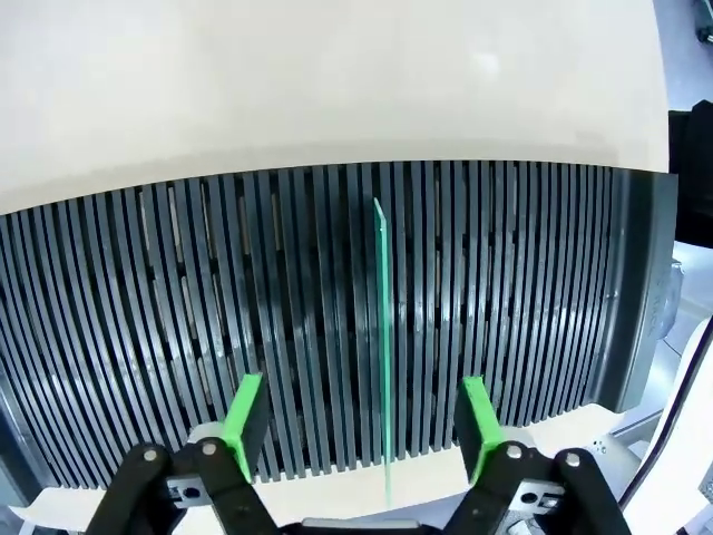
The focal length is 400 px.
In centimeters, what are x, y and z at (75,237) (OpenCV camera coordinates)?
(-13.7, -1.9, 15.9)

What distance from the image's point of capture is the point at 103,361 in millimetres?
178

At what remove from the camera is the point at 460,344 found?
8.87 inches

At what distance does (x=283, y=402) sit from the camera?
211 millimetres

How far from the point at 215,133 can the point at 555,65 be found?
8.36 inches

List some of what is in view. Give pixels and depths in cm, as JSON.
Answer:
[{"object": "thin BCB", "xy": [381, 336], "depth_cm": 20.4}, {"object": "rack", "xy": [168, 313], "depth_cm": 18.0}]

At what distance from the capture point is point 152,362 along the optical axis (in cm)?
18.5

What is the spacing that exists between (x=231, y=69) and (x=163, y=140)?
0.163 ft

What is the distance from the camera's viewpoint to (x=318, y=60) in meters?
0.183

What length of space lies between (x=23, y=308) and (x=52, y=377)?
0.043 meters

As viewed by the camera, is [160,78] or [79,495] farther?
[79,495]

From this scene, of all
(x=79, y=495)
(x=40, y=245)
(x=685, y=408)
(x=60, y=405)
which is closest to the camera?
(x=40, y=245)

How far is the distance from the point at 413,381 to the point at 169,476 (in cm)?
15.9

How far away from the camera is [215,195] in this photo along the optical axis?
0.558ft

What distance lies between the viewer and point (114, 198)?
0.524 feet

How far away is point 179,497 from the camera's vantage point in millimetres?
88

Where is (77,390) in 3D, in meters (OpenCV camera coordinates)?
(-0.159, 0.064, 0.182)
